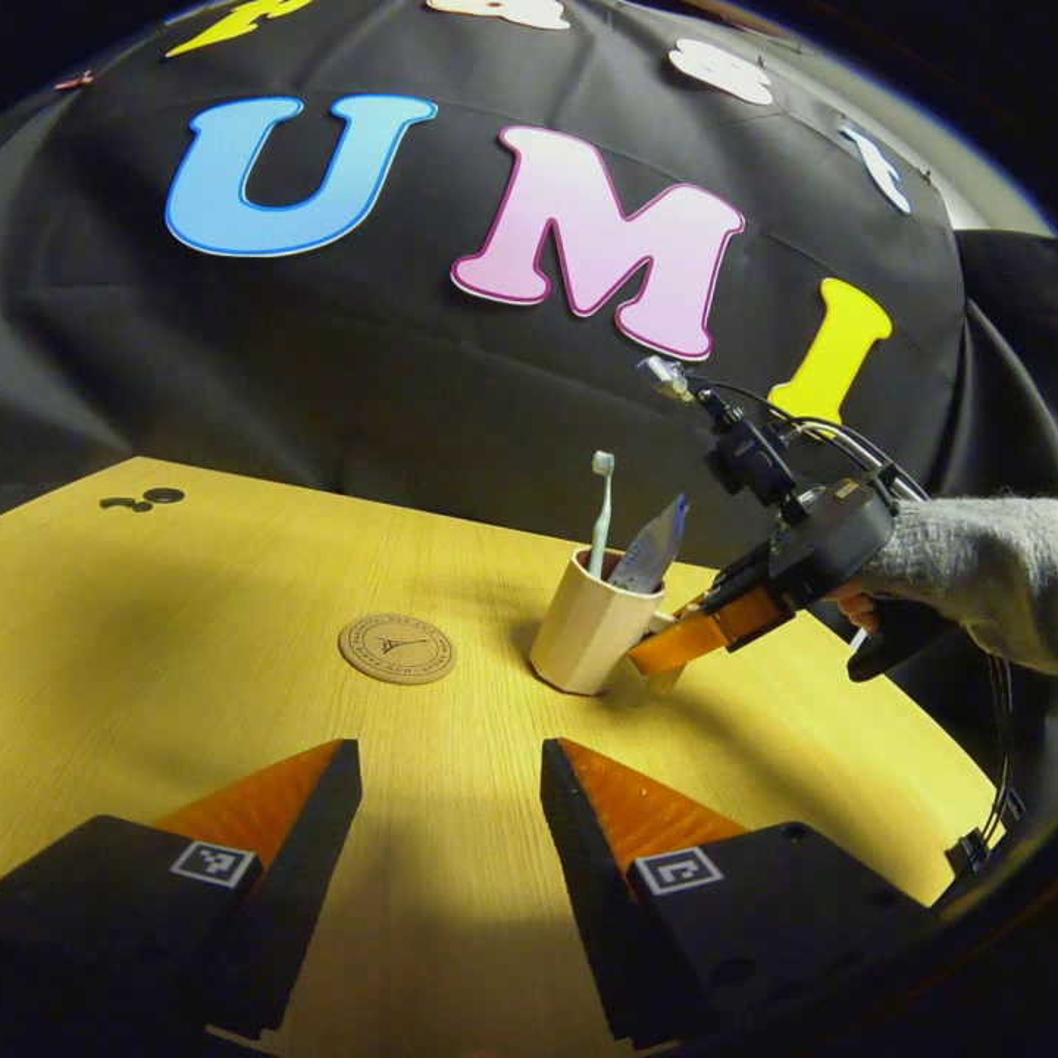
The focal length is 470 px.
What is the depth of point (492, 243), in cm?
44.7
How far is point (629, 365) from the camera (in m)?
0.541
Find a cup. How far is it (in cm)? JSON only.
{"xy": [601, 614], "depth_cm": 31.6}
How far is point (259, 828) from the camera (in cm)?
8.6
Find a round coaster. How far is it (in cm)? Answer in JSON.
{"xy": [393, 644], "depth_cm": 35.7}
